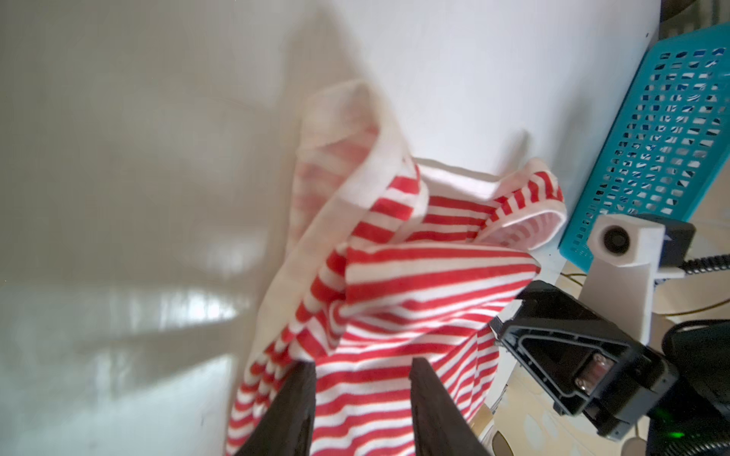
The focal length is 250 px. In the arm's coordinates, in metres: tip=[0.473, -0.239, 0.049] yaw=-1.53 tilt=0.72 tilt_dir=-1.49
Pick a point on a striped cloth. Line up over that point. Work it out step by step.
Striped cloth: at (427, 315)
Spot straight below the gripper: (344, 354)
Error right in the image ≈ 0.022 m
Error up in the image ≈ 0.019 m
Image right, in the arm's axes = (cos(yaw), sin(yaw)) = (cos(-1.53), sin(-1.53)) = (0.041, -0.999)
Image up, in the arm's axes = (-sin(yaw), cos(yaw)) = (0.999, 0.041)
Move = error right * image right + error up * image up = 0.022 * (0.041, -0.999) + 0.019 * (0.999, 0.041) = (0.020, -0.021) m
Target = tip + move = (0.473, -0.239) + (0.020, -0.021) = (0.493, -0.260) m
Distance to move = sqrt(0.020^2 + (-0.021)^2) = 0.029 m
Lined up before the move (within 0.02 m)? 0.029 >= 0.02, so no
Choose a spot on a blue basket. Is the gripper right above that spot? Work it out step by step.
Blue basket: at (662, 157)
Spot straight below the gripper: (344, 354)
Error right in the image ≈ 0.441 m
Error up in the image ≈ 0.028 m
Image right, in the arm's axes = (cos(yaw), sin(yaw)) = (cos(-1.53), sin(-1.53)) = (0.041, -0.999)
Image up, in the arm's axes = (-sin(yaw), cos(yaw)) = (0.999, 0.041)
Move = error right * image right + error up * image up = 0.441 * (0.041, -0.999) + 0.028 * (0.999, 0.041) = (0.046, -0.439) m
Target = tip + move = (0.473, -0.239) + (0.046, -0.439) = (0.519, -0.678) m
Distance to move = sqrt(0.046^2 + (-0.439)^2) = 0.441 m
Lined up (within 0.02 m)? 0.441 >= 0.02, so no
